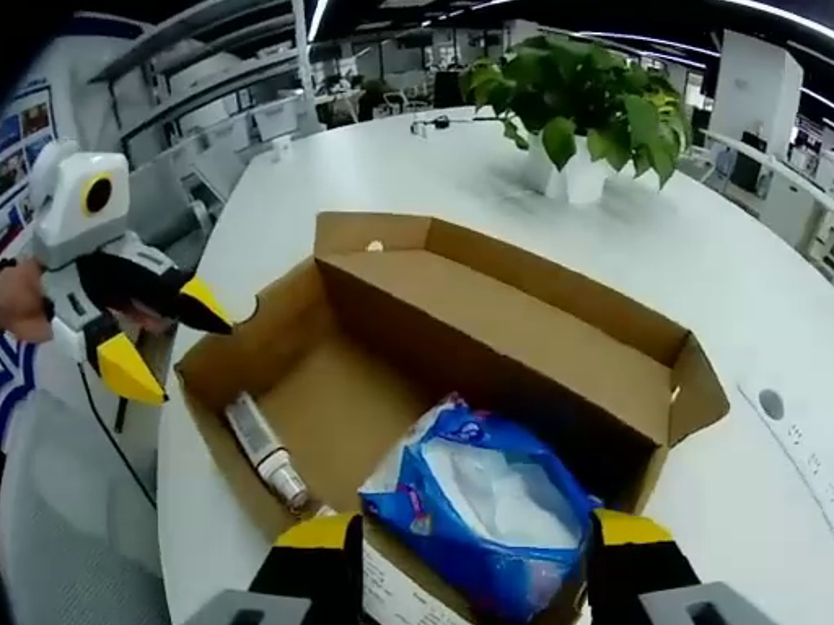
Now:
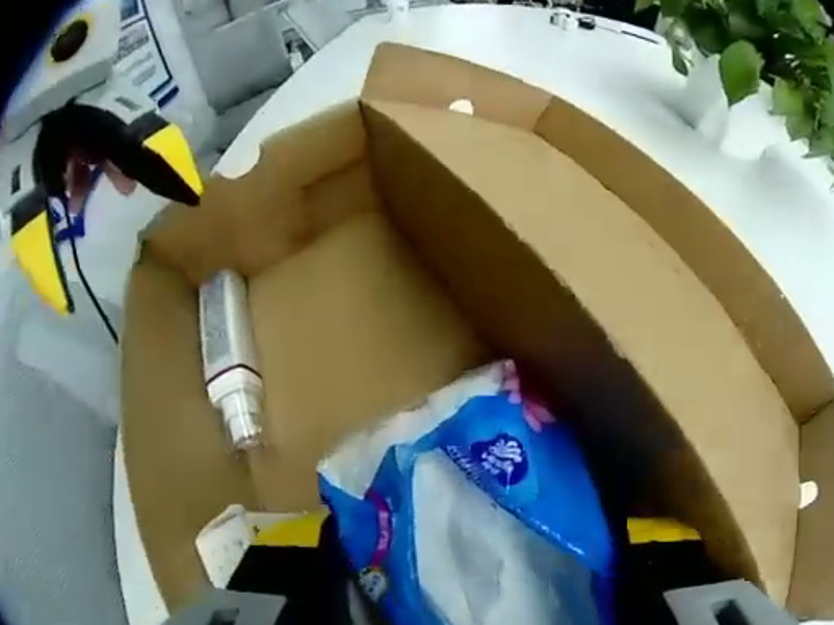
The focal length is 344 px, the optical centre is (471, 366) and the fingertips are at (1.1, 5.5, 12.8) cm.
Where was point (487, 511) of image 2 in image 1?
[474, 456]
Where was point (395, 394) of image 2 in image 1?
[389, 437]
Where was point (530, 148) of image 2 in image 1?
[424, 261]
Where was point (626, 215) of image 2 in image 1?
[490, 282]
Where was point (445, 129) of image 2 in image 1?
[376, 268]
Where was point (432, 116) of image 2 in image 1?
[362, 258]
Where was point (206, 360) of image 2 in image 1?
[250, 453]
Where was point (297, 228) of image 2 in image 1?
[288, 350]
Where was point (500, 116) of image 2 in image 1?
[403, 245]
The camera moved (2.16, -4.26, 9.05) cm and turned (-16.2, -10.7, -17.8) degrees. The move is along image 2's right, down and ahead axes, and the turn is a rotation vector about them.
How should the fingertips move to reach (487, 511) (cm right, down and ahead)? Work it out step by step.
In image 1: (474, 456)
Lens distortion: small
Corrected for the turn = (474, 456) rotated by (16.2, 10.7, 17.8) degrees = (525, 365)
Disparity in y = 365 - 511 = -146 px
Pixels from centre = 365 - 366 = -1 px
Depth = (focal length × move down - pixels from centre × move ahead) / disparity = (344 × (-4.26) - (-1) × 9.05) / (-146) = (-1465.44 - (-9.05)) / (-146) = -1456.39 / (-146) = 10.0 cm
Right of the camera ≈ 0.5 cm
Down from the camera ≈ 4.5 cm
Offset = (right, down, depth) - fingertips = (0.5, 4.5, 10.0) - (1.1, 5.5, 12.8) = (-0.6, -1.0, -2.8) cm
Between the fingers? maybe
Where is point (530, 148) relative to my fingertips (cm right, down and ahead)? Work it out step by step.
In image 1: (424, 261)
Lens distortion: too large to triangulate
Depth ≈ 17.9 cm
Right of the camera ≈ 3.6 cm
Down from the camera ≈ -13.4 cm
Offset = (right, down, depth) - fingertips = (3.6, -13.4, 17.9) - (1.1, 5.5, 12.8) = (2.5, -18.9, 5.1) cm
Between the fingers? no
